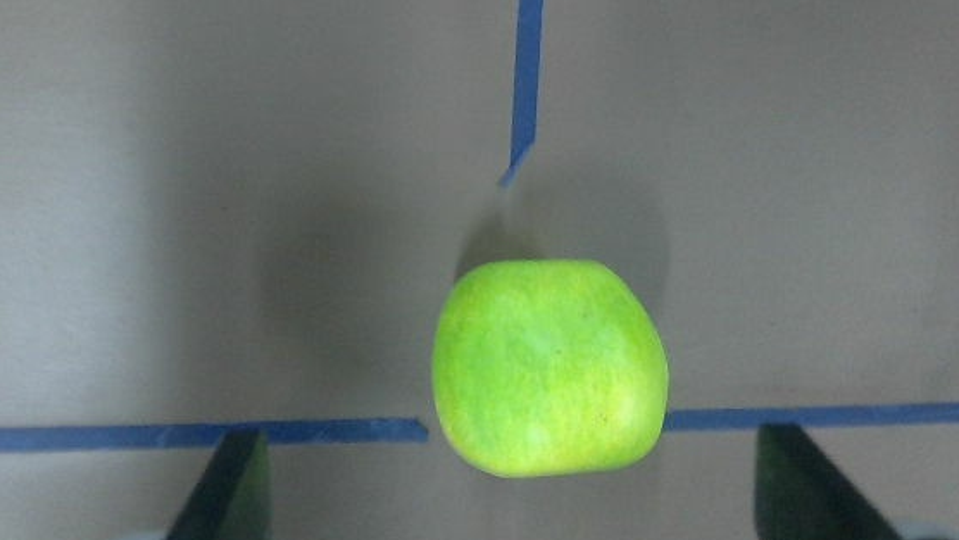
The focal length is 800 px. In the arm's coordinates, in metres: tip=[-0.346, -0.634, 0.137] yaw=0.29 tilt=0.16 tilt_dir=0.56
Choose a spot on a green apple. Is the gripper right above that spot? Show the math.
Green apple: pixel (549, 357)
Where the gripper would land: (416, 275)
Gap right in the picture ≈ 0.035 m
Gap up in the picture ≈ -0.015 m
Picture right, in the arm's axes = (cos(yaw), sin(yaw)) = (cos(0.29), sin(0.29)) = (0.958, 0.286)
Picture up, in the arm's axes = (-sin(yaw), cos(yaw)) = (-0.286, 0.958)
Move = gap right × picture right + gap up × picture up = 0.035 × (0.958, 0.286) + (-0.015) × (-0.286, 0.958) = (0.038, -0.004) m
New position = tip + move = (-0.346, -0.634) + (0.038, -0.004) = (-0.308, -0.638) m
Length of the move = √(0.038² + (-0.004)²) = 0.038 m
Lined up (within 0.02 m)? 0.038 ≥ 0.02, so no
